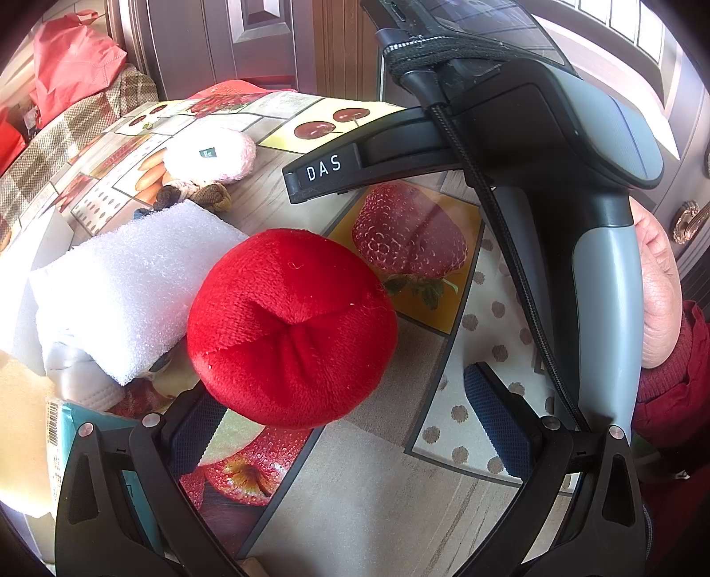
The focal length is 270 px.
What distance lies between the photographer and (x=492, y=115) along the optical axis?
1.77 inches

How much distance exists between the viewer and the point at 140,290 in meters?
0.072

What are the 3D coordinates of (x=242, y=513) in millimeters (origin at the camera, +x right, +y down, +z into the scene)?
(-44, 91, 77)

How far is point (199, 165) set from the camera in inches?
5.63

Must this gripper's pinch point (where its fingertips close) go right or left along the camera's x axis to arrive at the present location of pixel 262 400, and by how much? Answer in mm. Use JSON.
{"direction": "left", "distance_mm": 23}

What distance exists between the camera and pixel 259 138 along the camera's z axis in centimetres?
22.3

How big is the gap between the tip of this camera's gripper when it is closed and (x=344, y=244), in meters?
0.063

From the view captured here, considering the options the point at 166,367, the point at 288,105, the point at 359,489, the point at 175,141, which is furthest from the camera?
the point at 288,105

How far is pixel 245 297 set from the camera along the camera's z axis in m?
0.072

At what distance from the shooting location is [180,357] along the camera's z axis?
11.1 centimetres

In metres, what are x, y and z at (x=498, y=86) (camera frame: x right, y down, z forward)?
(0.031, -0.043, 0.039)

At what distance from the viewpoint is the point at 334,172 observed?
3.84 inches

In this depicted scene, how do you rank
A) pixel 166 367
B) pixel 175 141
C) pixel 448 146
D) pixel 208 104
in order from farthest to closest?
pixel 208 104
pixel 175 141
pixel 166 367
pixel 448 146

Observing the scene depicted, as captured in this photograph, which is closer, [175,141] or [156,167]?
[175,141]

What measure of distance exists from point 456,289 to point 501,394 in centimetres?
6.4

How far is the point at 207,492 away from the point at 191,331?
7.5cm

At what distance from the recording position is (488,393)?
8.6cm

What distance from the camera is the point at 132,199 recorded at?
0.622ft

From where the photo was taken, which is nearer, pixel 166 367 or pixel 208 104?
pixel 166 367

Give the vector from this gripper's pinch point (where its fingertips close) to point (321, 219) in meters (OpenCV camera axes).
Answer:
(-0.017, -0.077, 0.028)

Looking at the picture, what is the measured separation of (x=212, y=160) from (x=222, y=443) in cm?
15.9

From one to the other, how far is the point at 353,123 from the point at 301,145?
0.196ft

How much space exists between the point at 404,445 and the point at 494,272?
0.102 m

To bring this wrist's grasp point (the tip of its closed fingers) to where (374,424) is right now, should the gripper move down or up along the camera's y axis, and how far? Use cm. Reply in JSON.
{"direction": "down", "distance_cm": 1.9}

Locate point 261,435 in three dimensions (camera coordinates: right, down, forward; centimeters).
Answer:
(-3.7, 5.9, 9.6)

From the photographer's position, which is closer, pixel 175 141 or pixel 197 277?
pixel 197 277

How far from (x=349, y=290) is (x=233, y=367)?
0.128ft
